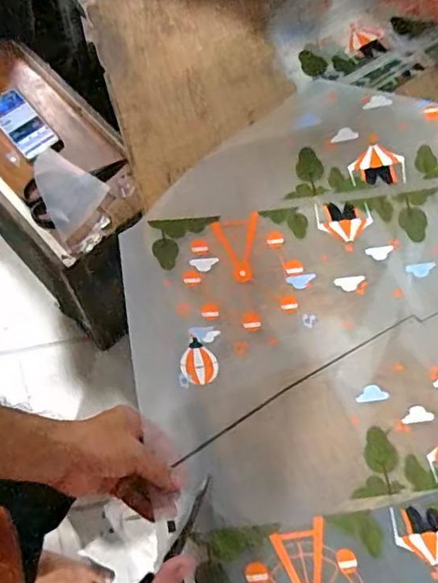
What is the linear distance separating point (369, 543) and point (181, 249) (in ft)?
1.212

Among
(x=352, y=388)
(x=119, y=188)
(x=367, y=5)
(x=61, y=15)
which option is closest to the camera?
(x=352, y=388)

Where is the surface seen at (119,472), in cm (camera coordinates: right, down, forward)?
(-9.0, 16.1, 47.3)

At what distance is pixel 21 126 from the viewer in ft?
3.012

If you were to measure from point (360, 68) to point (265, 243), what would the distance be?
0.302m

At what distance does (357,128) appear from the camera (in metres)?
0.696

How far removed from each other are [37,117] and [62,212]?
0.706 feet

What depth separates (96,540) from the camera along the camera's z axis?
1.210 metres

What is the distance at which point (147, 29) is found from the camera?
758 mm

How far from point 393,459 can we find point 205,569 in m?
0.229

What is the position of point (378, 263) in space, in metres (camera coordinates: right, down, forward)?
(0.189, -0.035, 0.663)

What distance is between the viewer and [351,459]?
23.24 inches

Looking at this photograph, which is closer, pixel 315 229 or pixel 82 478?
pixel 82 478

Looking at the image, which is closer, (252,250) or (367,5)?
(252,250)

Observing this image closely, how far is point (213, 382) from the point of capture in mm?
595

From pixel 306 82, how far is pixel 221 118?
124 mm

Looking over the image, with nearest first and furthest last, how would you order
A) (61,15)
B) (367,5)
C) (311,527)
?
(311,527), (367,5), (61,15)

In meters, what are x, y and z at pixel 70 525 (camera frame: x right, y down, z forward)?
(-0.343, 0.534, 1.208)

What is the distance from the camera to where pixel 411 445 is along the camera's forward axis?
0.600m

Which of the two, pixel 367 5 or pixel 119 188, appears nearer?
pixel 367 5

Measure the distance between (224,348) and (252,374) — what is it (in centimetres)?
4.1

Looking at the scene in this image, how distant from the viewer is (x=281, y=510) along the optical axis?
552 millimetres

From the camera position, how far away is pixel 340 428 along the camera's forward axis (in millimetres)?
601
